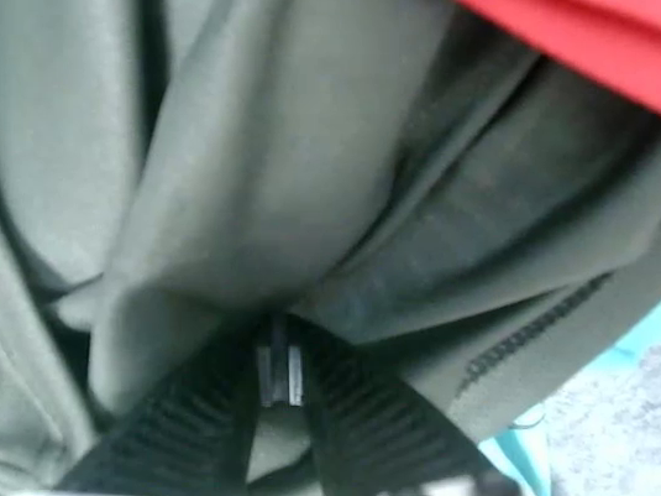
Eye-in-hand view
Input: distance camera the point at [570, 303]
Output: Around 108 millimetres.
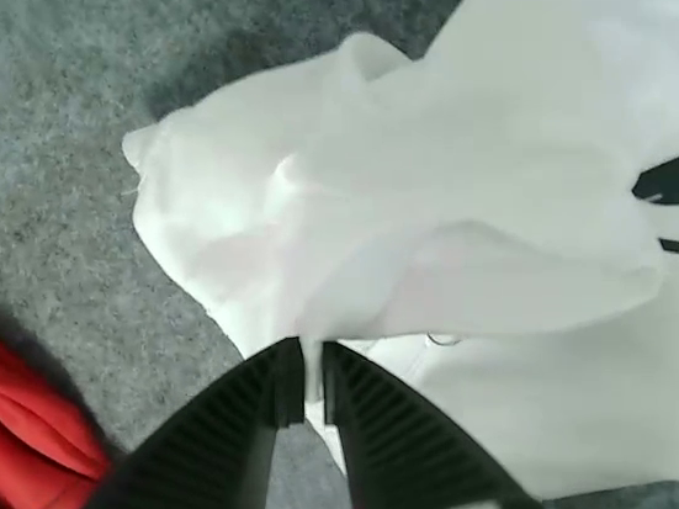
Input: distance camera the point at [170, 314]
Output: Around 208 millimetres.
